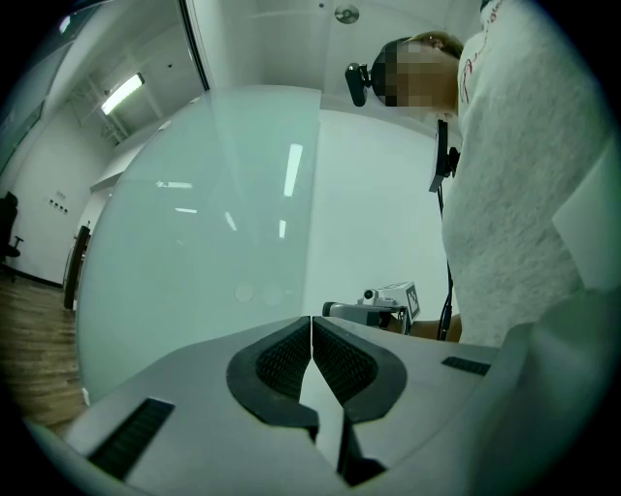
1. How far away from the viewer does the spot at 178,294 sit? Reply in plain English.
About 17.6in.
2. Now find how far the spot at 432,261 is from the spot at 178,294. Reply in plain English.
About 45.7in.
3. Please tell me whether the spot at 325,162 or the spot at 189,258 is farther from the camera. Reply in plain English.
The spot at 325,162, it's more distant.
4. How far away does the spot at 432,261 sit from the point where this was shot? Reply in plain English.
Maybe 24.3in.
